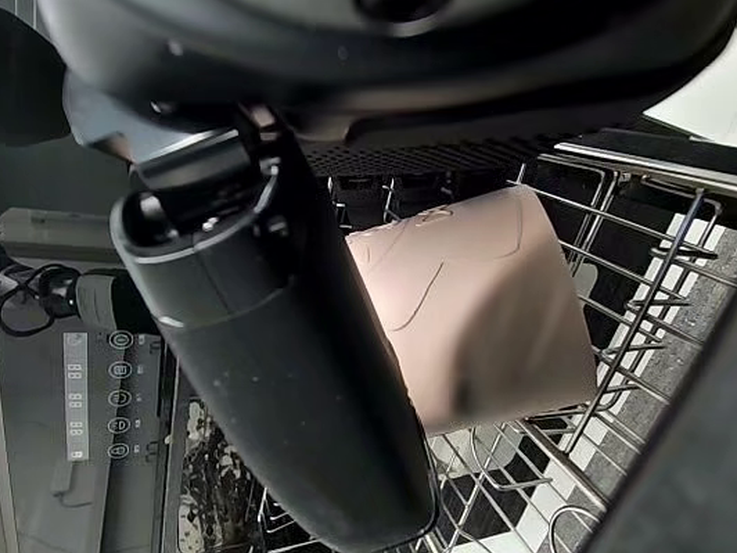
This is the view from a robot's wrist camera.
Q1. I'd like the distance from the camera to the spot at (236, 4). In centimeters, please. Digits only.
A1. 4.3

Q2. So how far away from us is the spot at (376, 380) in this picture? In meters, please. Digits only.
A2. 0.073

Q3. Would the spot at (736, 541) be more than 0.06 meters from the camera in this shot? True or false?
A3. false

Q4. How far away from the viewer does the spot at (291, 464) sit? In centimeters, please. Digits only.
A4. 7.2

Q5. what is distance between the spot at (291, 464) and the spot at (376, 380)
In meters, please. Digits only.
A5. 0.021

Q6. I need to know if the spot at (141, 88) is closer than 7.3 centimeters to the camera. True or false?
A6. true

